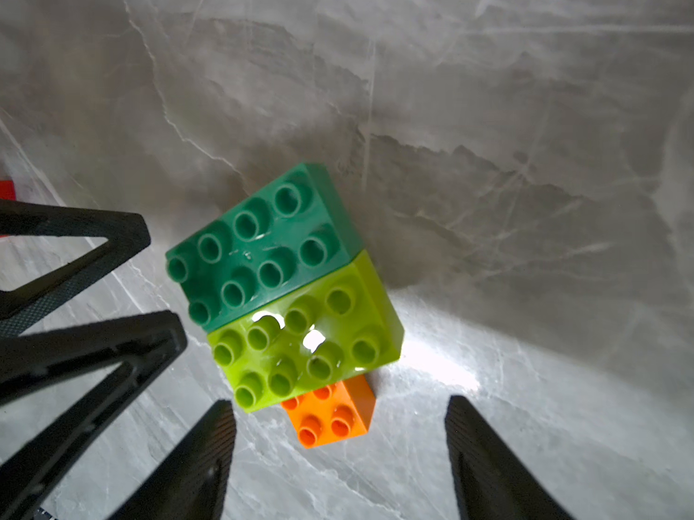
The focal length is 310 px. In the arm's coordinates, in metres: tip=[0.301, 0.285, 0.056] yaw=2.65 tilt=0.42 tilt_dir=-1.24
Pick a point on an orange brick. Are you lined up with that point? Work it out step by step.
Orange brick: at (332, 412)
Spot straight below the gripper: (366, 341)
Gap right in the picture ≈ -0.009 m
Gap up in the picture ≈ -0.021 m
Picture right, in the arm's axes = (cos(yaw), sin(yaw)) = (cos(2.65), sin(2.65)) = (-0.882, 0.472)
Picture up, in the arm's axes = (-sin(yaw), cos(yaw)) = (-0.472, -0.882)
Move = gap right * picture right + gap up * picture up = -0.009 * (-0.882, 0.472) + (-0.021) * (-0.472, -0.882) = (0.018, 0.014) m
Target = tip + move = (0.301, 0.285) + (0.018, 0.014) = (0.319, 0.299) m
Length of the move = sqrt(0.018^2 + 0.014^2) = 0.023 m
Lined up (within 0.02 m)? 0.023 >= 0.02, so no
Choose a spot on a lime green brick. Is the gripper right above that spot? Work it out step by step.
Lime green brick: at (322, 334)
Spot straight below the gripper: (366, 341)
Gap right in the picture ≈ -0.006 m
Gap up in the picture ≈ 0.020 m
Picture right, in the arm's axes = (cos(yaw), sin(yaw)) = (cos(2.65), sin(2.65)) = (-0.882, 0.472)
Picture up, in the arm's axes = (-sin(yaw), cos(yaw)) = (-0.472, -0.882)
Move = gap right * picture right + gap up * picture up = -0.006 * (-0.882, 0.472) + 0.020 * (-0.472, -0.882) = (-0.004, -0.020) m
Target = tip + move = (0.301, 0.285) + (-0.004, -0.020) = (0.297, 0.265) m
Length of the move = sqrt((-0.004)^2 + (-0.020)^2) = 0.02040 m
Lined up (within 0.02 m)? 0.02040 >= 0.02, so no
